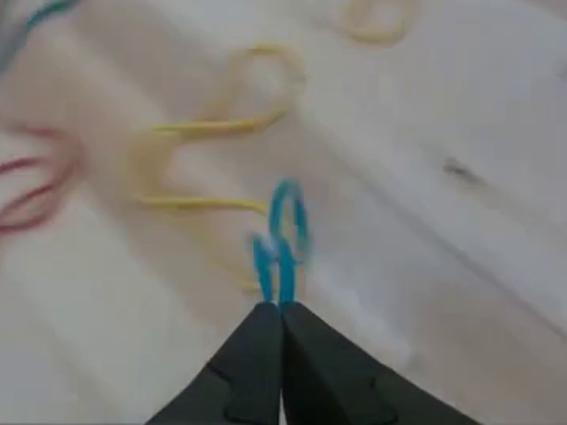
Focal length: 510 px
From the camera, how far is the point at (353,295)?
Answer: 18.0 cm
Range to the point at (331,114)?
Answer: 20.5 cm
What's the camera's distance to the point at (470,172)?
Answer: 19.2 cm
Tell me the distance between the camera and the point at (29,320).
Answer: 18.7 cm
